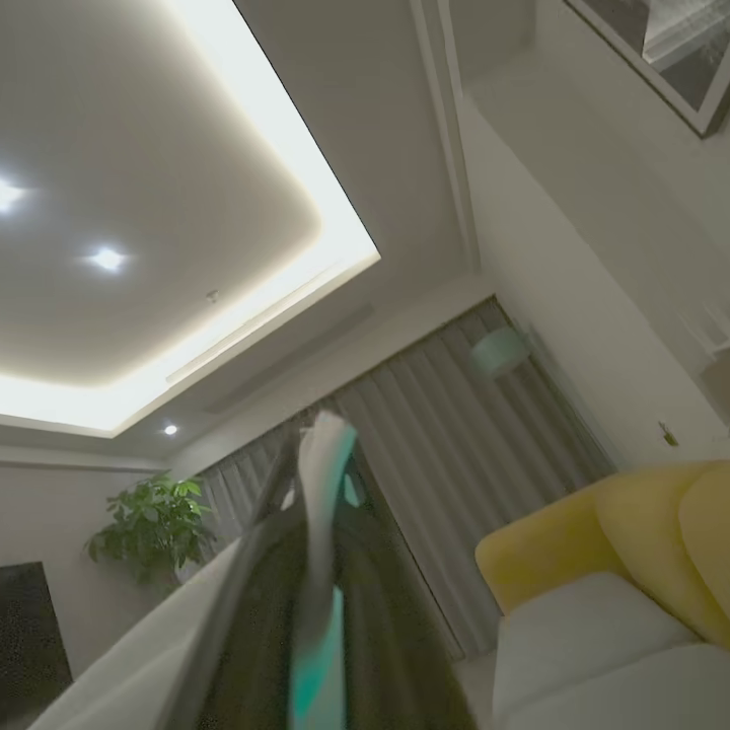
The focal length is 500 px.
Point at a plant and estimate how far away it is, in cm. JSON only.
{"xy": [155, 538], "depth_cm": 308.1}
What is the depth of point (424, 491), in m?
3.330
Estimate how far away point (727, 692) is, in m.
0.834
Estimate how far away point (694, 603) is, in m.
1.270
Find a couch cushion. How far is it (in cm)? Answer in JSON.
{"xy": [587, 627], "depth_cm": 154.1}
